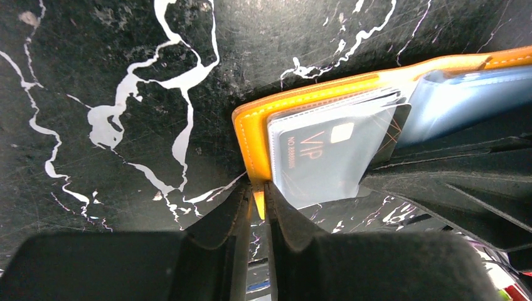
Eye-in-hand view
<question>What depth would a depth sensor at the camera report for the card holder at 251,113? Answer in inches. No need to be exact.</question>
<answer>4 inches</answer>
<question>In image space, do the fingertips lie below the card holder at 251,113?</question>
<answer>yes</answer>
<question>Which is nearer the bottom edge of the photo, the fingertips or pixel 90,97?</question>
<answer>the fingertips</answer>
